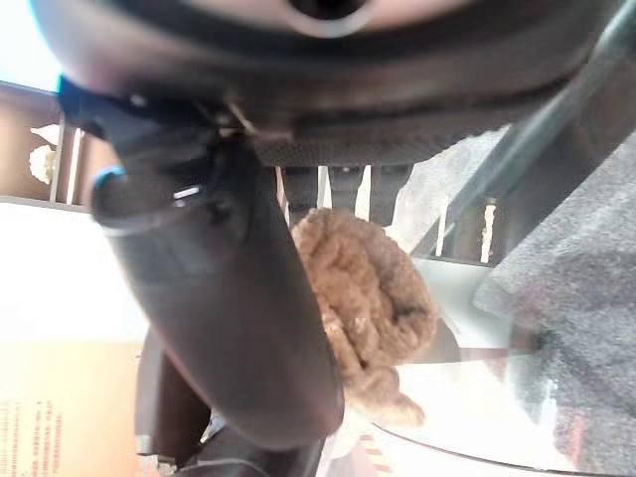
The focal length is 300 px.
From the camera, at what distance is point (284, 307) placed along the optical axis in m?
0.077

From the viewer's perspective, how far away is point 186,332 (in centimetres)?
7.2

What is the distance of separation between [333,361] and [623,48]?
27.2 centimetres

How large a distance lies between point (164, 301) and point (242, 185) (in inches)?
1.27

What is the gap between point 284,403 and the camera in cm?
8.9

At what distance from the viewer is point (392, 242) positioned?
0.378ft

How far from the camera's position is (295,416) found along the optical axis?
9.3 centimetres

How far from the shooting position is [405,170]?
0.339 feet

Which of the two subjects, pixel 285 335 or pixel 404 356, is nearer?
pixel 285 335

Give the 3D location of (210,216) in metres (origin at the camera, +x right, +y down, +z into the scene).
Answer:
(-0.022, -0.006, 0.060)

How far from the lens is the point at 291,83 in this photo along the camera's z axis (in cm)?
5.1

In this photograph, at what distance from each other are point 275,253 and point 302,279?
0.047 feet

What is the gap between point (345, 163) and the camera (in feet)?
0.259

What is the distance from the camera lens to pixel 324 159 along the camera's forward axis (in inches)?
3.02

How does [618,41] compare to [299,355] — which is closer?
[299,355]

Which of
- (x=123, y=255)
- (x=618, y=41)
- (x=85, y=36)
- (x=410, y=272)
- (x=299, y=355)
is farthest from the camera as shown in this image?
(x=618, y=41)

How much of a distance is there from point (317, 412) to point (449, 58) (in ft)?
0.323

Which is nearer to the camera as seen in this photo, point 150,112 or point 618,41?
point 150,112

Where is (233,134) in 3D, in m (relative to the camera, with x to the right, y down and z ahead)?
(-0.017, -0.023, 0.060)

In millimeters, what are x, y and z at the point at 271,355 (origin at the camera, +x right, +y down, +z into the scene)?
(-12, 29, 79)

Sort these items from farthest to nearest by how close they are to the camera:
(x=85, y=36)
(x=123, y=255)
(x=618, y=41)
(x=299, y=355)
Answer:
(x=618, y=41) > (x=299, y=355) > (x=123, y=255) > (x=85, y=36)

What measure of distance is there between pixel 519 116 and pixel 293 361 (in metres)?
0.078

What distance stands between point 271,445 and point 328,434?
2.0 centimetres
